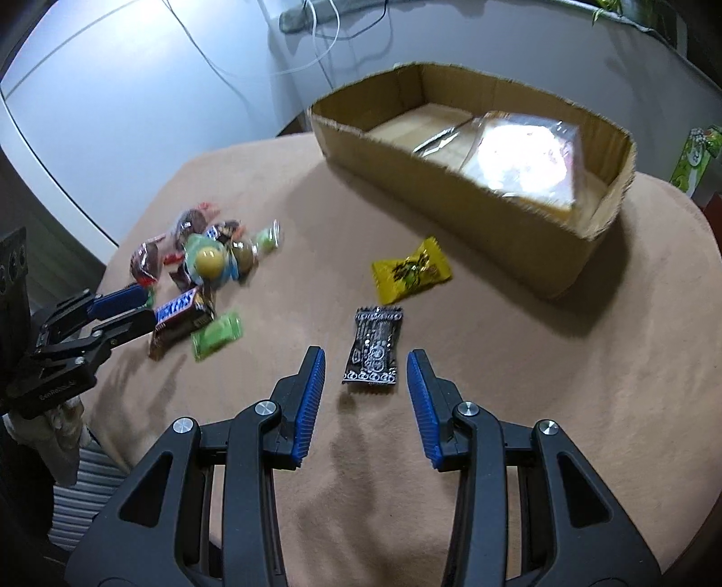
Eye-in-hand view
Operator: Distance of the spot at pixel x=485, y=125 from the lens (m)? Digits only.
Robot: 0.187
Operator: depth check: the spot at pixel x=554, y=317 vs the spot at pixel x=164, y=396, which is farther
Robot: spot at pixel x=164, y=396
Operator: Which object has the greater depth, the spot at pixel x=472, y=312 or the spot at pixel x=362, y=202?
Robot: spot at pixel x=362, y=202
